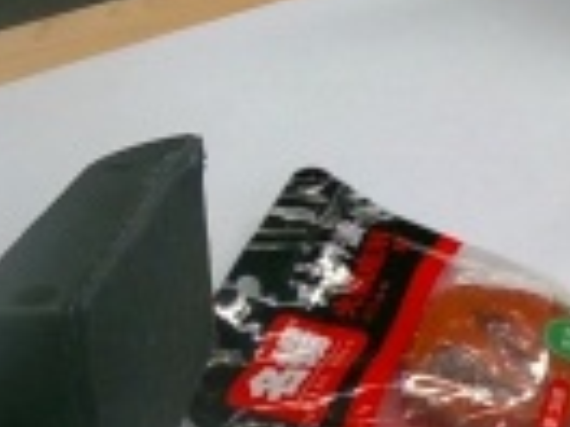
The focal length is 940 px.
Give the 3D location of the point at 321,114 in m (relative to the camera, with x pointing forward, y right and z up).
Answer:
(0.415, 0.018, 0.043)

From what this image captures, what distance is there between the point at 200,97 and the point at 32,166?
79 mm

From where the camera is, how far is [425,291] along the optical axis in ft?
1.024

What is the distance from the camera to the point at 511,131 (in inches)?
16.01

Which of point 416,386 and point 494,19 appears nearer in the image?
point 416,386

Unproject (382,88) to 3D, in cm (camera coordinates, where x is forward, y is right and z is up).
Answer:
(43.1, 4.6, 5.7)

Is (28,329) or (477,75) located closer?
(28,329)

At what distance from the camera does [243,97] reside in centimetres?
42.6

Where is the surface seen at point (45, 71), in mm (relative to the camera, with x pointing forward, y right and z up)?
(447, -106, 64)

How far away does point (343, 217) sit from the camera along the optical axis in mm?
344

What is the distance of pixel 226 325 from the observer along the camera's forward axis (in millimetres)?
308

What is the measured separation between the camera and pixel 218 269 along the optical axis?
343mm

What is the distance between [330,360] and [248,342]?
0.090 feet

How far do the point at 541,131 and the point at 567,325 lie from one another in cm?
13.9

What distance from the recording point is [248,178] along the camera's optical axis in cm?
38.2

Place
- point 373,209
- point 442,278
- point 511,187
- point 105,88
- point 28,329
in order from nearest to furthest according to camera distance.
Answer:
point 28,329
point 442,278
point 373,209
point 511,187
point 105,88

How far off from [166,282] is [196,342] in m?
0.011

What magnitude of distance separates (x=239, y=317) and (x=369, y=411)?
5.8 centimetres

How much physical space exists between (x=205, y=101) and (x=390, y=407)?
0.628ft

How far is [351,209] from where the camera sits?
1.136 ft

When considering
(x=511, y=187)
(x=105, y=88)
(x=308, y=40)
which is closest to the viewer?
(x=511, y=187)

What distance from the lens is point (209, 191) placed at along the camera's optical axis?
37.6 centimetres
